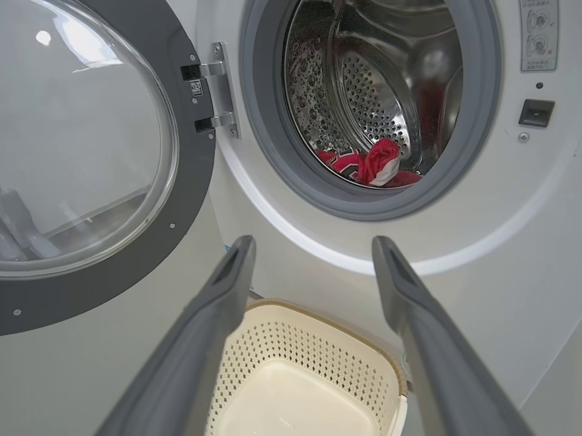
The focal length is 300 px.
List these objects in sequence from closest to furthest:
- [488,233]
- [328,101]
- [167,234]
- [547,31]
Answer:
[547,31], [488,233], [167,234], [328,101]

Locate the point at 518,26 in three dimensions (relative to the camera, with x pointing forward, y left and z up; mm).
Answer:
(208, -170, 144)

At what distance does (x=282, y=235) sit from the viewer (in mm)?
487

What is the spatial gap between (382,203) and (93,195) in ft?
1.13

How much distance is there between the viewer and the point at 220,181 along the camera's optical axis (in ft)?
1.73

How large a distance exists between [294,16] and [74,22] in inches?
10.01

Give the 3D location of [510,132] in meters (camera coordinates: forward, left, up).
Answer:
(0.243, -0.187, 0.073)

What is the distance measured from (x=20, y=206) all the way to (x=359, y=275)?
1.323 feet

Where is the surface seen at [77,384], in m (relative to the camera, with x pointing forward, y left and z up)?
(0.539, 0.388, -0.304)

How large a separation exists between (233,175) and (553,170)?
0.41 meters

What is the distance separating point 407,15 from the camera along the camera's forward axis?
536 millimetres

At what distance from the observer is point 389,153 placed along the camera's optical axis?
413 millimetres

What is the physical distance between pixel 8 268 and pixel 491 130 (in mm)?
481

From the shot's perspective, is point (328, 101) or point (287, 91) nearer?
point (287, 91)

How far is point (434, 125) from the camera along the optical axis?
23.50 inches

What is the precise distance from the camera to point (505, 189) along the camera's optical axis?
0.26 metres

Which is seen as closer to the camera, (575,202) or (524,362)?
(575,202)

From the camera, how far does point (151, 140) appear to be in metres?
0.38

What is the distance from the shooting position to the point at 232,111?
17.54 inches

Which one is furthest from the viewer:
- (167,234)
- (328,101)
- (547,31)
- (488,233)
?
(328,101)

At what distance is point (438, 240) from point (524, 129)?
0.461 ft

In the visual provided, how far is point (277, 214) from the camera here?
1.627ft
